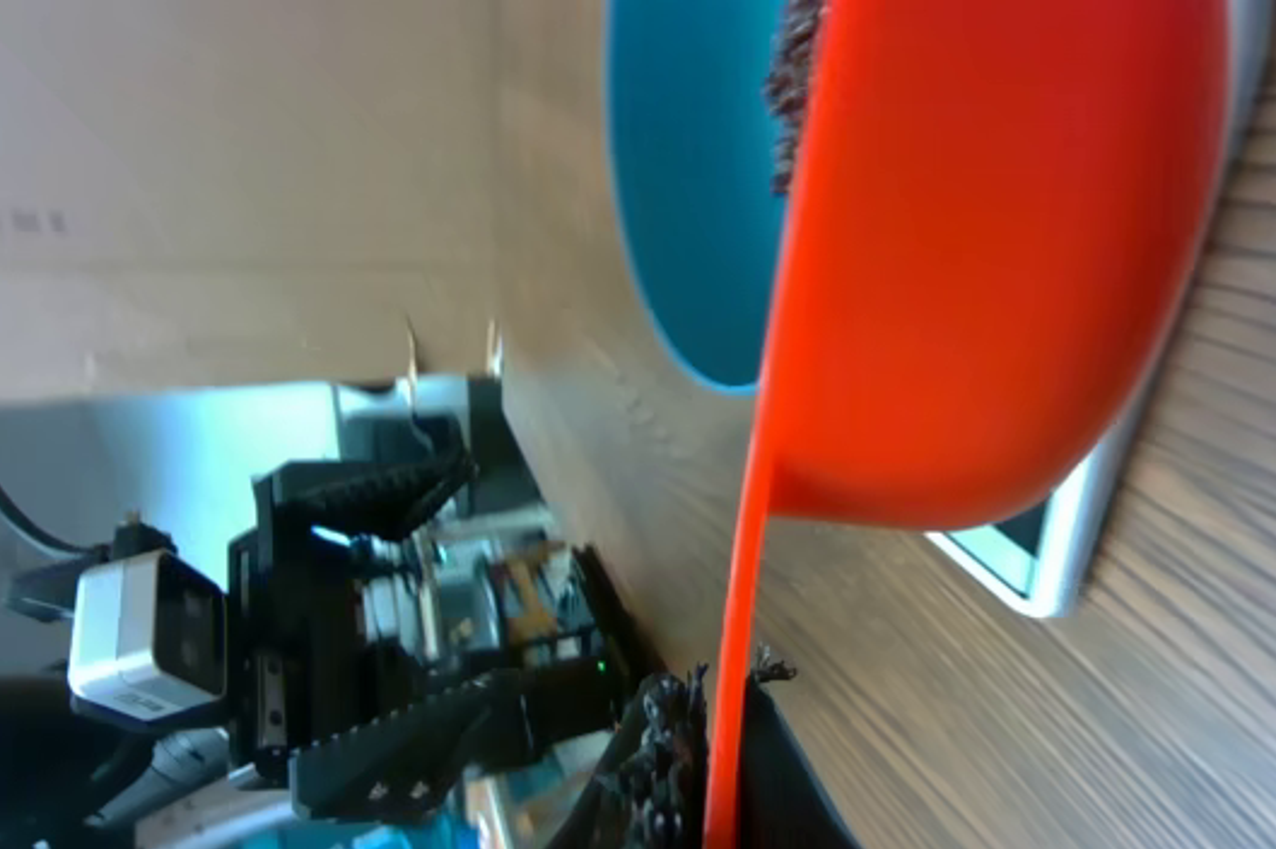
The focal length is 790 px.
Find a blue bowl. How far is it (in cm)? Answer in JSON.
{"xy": [691, 47], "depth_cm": 26.5}
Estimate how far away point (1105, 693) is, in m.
0.235
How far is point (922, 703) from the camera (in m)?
0.316
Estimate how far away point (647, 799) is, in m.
0.064
